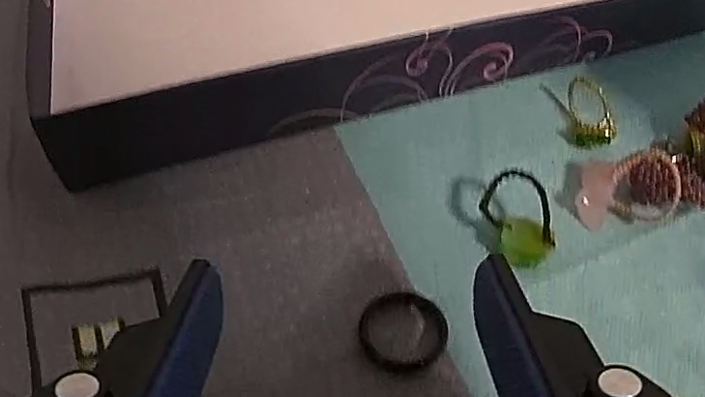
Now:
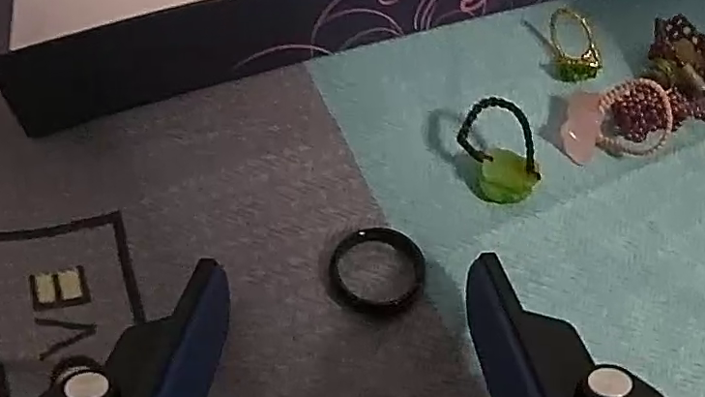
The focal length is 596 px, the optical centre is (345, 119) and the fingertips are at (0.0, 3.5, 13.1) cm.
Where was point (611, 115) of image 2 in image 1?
[622, 183]
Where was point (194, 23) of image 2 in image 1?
[231, 91]
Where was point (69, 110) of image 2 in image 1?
[108, 168]
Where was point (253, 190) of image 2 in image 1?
[286, 251]
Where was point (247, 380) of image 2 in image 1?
out of view
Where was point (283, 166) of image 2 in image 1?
[314, 228]
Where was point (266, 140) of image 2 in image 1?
[298, 203]
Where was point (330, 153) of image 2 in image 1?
[359, 218]
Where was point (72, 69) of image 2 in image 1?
[111, 128]
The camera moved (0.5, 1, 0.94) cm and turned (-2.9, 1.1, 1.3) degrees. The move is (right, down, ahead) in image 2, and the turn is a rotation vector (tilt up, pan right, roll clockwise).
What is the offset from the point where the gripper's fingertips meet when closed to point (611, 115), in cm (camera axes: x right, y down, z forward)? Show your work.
Same point in image 1: (622, 183)
Lens distortion: too large to triangulate
Depth by eye ≈ 16.5 cm
Right of the camera ≈ 7.9 cm
Down from the camera ≈ -0.1 cm
Offset = (right, down, depth) − fingertips = (7.9, -0.1, 16.5) − (0.0, 3.5, 13.1) = (7.9, -3.6, 3.4) cm
Would closing now pinch that exact spot? no
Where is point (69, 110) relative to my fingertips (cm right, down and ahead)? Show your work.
Same point in image 1: (108, 168)
Lens distortion: too large to triangulate
Depth by eye ≈ 15.3 cm
Right of the camera ≈ -7.7 cm
Down from the camera ≈ -0.2 cm
Offset = (right, down, depth) − fingertips = (-7.7, -0.2, 15.3) − (0.0, 3.5, 13.1) = (-7.7, -3.7, 2.2) cm
Would closing now pinch that exact spot? no
